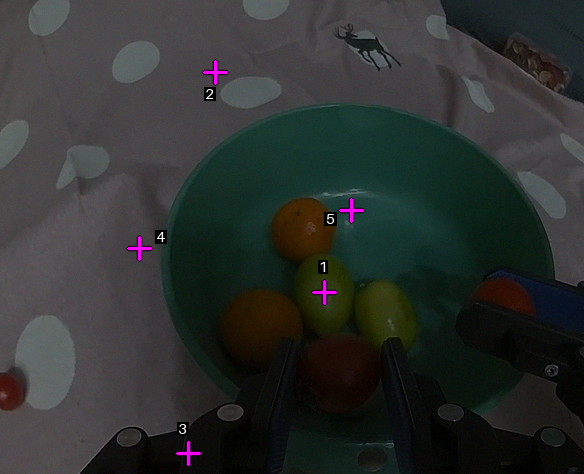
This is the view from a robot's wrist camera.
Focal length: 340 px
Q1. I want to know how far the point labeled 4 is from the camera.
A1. The depth is 21.5 cm.

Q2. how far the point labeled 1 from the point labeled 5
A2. Roughly 8.6 cm.

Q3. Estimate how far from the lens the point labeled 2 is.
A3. Around 38.6 cm.

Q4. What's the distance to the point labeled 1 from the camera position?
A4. Maybe 19.1 cm.

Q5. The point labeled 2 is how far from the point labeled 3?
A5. The distance is about 41.6 cm.

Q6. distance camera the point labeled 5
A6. Depth: 25.4 cm.

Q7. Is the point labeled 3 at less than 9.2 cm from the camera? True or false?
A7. True

